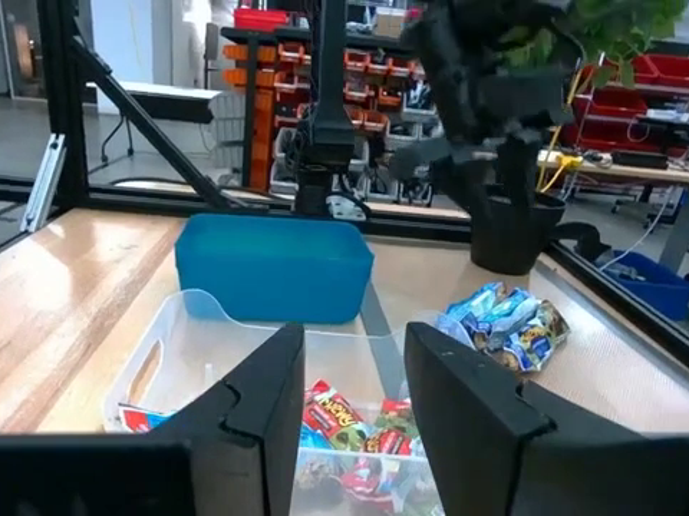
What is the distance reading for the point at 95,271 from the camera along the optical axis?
0.479 meters

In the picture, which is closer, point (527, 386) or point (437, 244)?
point (527, 386)

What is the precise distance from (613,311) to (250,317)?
0.404 metres

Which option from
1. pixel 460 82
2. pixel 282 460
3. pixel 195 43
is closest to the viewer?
pixel 282 460

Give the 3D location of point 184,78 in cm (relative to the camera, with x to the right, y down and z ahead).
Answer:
(-145.8, -163.7, 411.3)

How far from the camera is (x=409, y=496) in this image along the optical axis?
228 millimetres

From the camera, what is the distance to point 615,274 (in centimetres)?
230.6

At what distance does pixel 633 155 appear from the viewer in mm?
2301

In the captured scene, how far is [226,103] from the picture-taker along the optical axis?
2462 millimetres

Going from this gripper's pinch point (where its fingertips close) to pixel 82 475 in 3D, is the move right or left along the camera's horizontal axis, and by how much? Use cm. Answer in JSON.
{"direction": "left", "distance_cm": 2.3}

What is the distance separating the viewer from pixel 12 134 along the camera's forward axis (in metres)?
3.326

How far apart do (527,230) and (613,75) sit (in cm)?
19.2

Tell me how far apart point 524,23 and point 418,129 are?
175.3cm

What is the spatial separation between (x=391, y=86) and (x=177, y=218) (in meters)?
1.616

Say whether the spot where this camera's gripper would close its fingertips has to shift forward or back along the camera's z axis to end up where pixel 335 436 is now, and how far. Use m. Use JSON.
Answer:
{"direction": "forward", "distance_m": 0.176}

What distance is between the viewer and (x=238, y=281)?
1.356ft

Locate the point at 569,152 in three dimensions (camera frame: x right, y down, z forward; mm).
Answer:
(1026, -484, 2198)

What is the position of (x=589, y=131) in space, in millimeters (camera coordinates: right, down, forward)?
(1843, -961, 3627)

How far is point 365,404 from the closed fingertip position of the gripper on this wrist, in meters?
0.238

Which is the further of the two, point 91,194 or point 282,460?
point 91,194

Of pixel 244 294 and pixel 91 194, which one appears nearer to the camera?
pixel 244 294

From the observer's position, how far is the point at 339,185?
2.350 ft

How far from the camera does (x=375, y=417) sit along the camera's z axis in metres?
0.318

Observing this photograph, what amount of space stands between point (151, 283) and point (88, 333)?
0.102 meters

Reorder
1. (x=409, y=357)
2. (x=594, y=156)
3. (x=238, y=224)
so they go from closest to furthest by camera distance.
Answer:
(x=409, y=357)
(x=238, y=224)
(x=594, y=156)

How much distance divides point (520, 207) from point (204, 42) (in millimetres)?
4324

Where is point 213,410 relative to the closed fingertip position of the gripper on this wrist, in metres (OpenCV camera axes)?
(-0.021, 0.002, -0.047)
